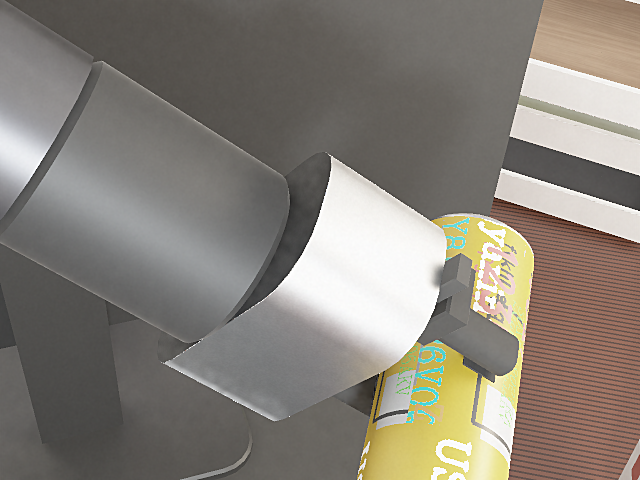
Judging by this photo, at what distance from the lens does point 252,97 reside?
57.1 centimetres

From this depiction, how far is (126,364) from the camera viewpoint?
74.4 cm

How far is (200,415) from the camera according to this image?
718 millimetres

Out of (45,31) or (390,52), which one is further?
(390,52)

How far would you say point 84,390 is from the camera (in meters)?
0.668

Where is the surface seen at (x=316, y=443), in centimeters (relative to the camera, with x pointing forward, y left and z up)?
(72.0, 0.2, -14.2)

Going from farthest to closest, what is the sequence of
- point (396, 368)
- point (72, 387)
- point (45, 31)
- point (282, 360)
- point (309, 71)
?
point (72, 387) → point (309, 71) → point (396, 368) → point (282, 360) → point (45, 31)

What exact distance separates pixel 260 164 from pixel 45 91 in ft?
0.254

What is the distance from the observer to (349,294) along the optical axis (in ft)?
1.055

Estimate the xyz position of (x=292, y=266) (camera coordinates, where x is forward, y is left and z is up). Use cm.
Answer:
(31.6, 0.8, -0.8)

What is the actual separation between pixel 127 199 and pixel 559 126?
1577 millimetres

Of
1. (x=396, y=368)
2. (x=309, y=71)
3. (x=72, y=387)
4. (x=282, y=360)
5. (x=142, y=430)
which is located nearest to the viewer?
(x=282, y=360)

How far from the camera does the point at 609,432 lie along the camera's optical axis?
5.429ft

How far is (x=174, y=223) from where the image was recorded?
1.043ft

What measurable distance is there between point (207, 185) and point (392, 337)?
0.249ft

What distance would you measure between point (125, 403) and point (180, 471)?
6.8cm

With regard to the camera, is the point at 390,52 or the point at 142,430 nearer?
the point at 390,52

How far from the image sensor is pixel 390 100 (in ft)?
1.988

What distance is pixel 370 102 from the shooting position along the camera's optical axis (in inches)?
23.70

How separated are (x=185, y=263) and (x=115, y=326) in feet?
1.513

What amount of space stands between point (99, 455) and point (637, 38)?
1404 millimetres

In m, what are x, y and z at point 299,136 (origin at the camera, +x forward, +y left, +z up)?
(0.603, 0.012, 0.060)
